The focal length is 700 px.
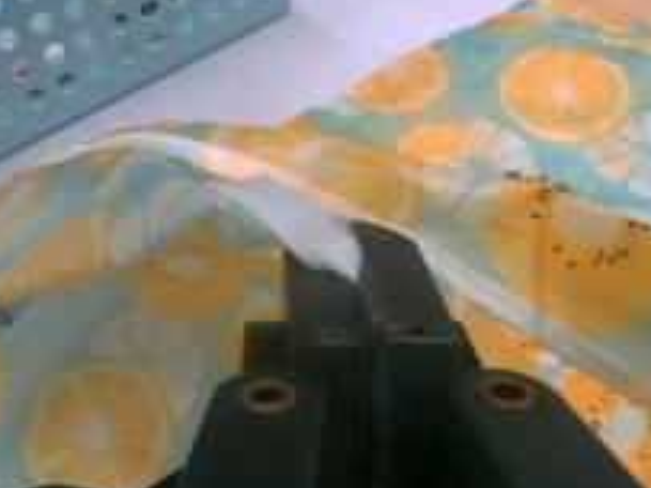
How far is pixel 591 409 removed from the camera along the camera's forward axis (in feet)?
0.708

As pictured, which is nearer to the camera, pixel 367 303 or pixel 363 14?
pixel 367 303

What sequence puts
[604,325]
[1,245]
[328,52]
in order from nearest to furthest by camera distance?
[604,325] < [1,245] < [328,52]

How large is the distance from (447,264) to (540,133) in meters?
0.141

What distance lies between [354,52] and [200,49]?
2.82 inches

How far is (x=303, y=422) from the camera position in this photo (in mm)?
67

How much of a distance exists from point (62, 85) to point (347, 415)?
0.834 feet

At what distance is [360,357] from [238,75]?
0.849ft

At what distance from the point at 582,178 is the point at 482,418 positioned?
218 mm

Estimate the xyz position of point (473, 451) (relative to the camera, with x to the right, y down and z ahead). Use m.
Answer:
(0.014, 0.020, 0.067)

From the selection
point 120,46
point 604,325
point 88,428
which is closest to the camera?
point 604,325

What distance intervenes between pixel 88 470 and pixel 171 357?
0.133ft

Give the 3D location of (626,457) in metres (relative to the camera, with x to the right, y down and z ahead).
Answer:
(0.088, 0.062, 0.208)

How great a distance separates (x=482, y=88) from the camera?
293 mm

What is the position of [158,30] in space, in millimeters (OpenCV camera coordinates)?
(-73, -93, 299)

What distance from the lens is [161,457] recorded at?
0.199 metres

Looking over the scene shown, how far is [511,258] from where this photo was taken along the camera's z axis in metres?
0.157

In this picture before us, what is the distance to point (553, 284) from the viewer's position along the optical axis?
0.153 m

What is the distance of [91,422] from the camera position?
0.661 feet

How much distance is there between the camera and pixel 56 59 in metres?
0.277

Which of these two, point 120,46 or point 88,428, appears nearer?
point 88,428

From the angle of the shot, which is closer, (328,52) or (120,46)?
(120,46)

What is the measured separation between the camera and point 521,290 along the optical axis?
15.6 cm
